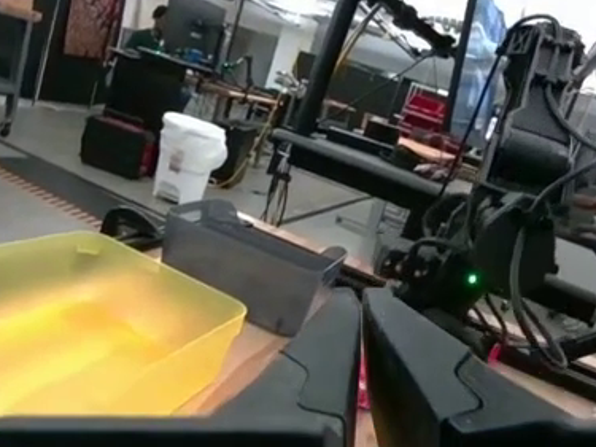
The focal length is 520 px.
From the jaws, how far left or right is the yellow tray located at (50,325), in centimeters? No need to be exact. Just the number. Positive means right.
-24
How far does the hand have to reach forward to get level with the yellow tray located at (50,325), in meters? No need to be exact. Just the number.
0.28
